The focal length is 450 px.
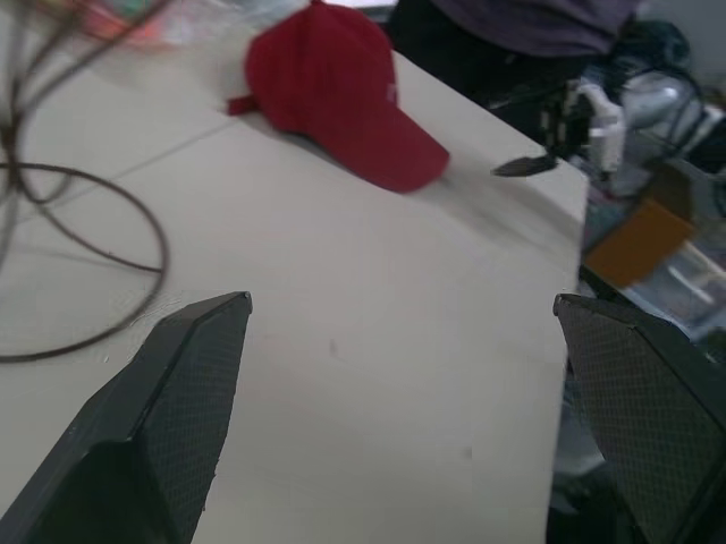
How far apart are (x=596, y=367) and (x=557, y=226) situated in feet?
1.70

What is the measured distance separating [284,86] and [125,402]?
16.49 inches

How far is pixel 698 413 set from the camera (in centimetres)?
6.0

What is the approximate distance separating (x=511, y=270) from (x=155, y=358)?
428 millimetres

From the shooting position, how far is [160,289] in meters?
0.28

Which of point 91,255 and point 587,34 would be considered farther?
point 587,34

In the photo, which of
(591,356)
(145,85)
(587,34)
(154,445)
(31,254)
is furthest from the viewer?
(587,34)

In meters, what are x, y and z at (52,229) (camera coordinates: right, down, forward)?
(-0.198, -0.029, 0.282)

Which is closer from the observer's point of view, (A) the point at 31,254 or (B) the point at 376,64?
(A) the point at 31,254

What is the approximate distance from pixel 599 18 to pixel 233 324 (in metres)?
0.93

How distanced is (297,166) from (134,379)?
1.263ft

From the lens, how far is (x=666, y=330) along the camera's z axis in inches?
2.89

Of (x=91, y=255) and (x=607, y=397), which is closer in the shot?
(x=607, y=397)

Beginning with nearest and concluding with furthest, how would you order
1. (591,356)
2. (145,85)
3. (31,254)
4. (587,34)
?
(591,356), (31,254), (145,85), (587,34)

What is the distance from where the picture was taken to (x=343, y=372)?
296mm

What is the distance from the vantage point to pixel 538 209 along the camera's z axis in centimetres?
56.6

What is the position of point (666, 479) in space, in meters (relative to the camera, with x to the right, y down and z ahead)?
(0.045, 0.030, 0.065)

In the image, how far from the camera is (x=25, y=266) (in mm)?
260

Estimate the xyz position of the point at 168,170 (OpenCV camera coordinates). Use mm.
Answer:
(-156, -84, 357)

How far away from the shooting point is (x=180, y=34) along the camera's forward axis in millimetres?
472

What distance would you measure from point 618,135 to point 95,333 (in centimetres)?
46.4

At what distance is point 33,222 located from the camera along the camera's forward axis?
0.28 meters

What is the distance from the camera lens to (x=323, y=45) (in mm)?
422
